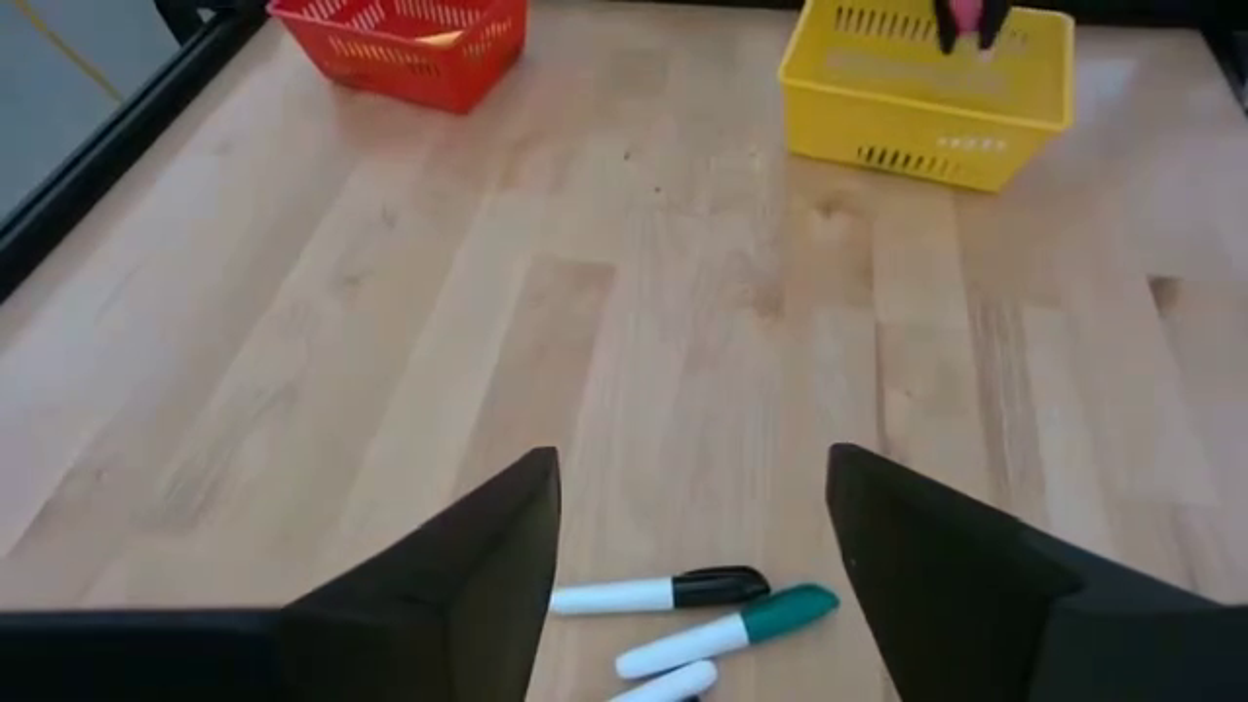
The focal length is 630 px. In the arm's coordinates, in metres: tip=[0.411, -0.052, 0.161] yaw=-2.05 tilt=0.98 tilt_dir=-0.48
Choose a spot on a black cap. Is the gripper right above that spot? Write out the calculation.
Black cap: pixel (724, 585)
Where the gripper would land: (660, 656)
Gap right in the picture ≈ 0.026 m
Gap up in the picture ≈ 0.026 m
Picture right, in the arm's axes = (cos(yaw), sin(yaw)) = (cos(-2.05), sin(-2.05)) = (-0.461, -0.887)
Picture up, in the arm's axes = (-sin(yaw), cos(yaw)) = (0.887, -0.461)
Move = gap right × picture right + gap up × picture up = 0.026 × (-0.461, -0.887) + 0.026 × (0.887, -0.461) = (0.011, -0.035) m
New position = tip + move = (0.411, -0.052) + (0.011, -0.035) = (0.422, -0.087) m
Distance to move = √(0.011² + (-0.035)²) = 0.037 m
Lined up (within 0.02 m)? 0.037 ≥ 0.02, so no
